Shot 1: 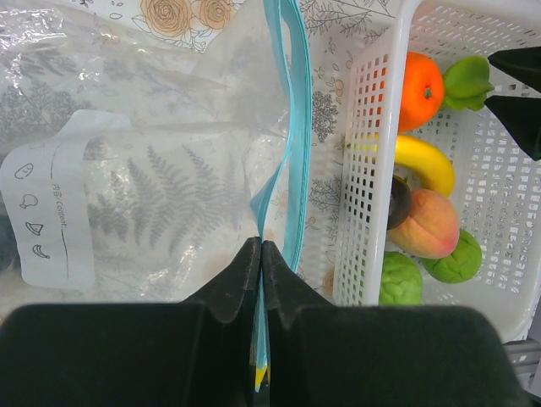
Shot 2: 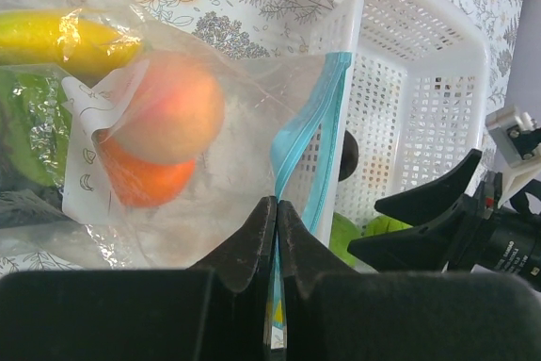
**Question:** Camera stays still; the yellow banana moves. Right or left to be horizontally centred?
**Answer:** right

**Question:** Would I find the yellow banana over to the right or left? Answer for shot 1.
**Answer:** right

